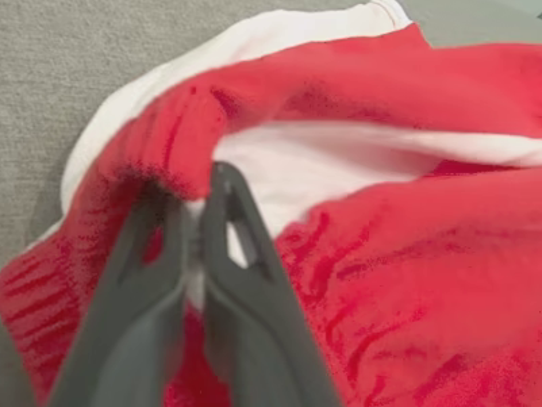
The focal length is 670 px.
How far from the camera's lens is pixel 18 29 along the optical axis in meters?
0.198

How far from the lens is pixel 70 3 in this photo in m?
0.220

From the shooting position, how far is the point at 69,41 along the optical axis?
0.209 m

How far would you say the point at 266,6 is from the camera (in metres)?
0.308

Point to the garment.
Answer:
[473,292]

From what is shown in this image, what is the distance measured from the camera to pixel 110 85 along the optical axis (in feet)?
0.686

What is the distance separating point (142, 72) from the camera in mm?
222

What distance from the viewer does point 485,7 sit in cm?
54.6
